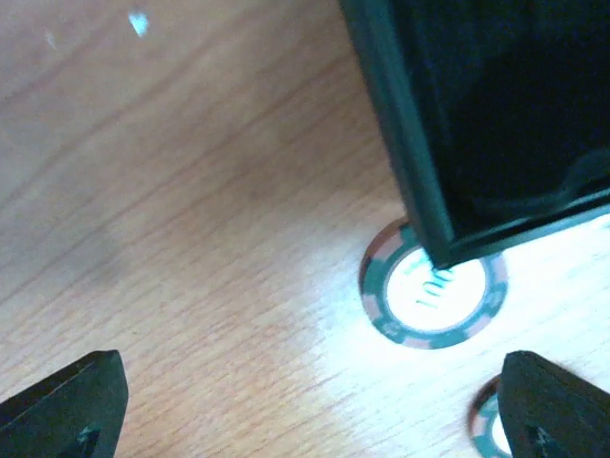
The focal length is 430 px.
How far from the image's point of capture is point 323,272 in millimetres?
117

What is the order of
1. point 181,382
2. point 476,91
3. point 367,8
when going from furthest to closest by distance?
1. point 181,382
2. point 476,91
3. point 367,8

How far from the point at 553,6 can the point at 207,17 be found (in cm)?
7.1

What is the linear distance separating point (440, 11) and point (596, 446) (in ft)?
0.27

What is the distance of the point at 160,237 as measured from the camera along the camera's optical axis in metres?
0.11

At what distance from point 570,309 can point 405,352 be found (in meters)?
0.05

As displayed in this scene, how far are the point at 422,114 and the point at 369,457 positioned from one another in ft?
0.38

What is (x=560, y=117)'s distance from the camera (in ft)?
0.26

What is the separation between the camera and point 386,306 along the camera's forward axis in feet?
0.40

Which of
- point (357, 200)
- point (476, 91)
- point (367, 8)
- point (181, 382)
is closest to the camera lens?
point (367, 8)

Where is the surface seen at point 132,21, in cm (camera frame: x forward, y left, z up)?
(9.4, 3.8, 4.6)

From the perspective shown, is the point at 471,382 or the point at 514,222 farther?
the point at 471,382

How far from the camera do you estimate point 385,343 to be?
12.6 centimetres

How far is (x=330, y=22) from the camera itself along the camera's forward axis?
0.310 feet

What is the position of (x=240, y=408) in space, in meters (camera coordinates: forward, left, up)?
(0.135, 0.020, -0.056)

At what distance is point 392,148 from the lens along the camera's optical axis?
0.07 metres

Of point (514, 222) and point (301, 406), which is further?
point (301, 406)

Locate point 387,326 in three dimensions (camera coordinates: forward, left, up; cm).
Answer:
(12.2, -2.3, -2.8)

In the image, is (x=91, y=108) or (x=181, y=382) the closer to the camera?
(x=91, y=108)

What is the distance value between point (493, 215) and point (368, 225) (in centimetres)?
4.1

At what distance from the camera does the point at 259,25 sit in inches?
3.73

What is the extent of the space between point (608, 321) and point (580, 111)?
0.07 meters

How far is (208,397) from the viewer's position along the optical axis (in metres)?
0.13
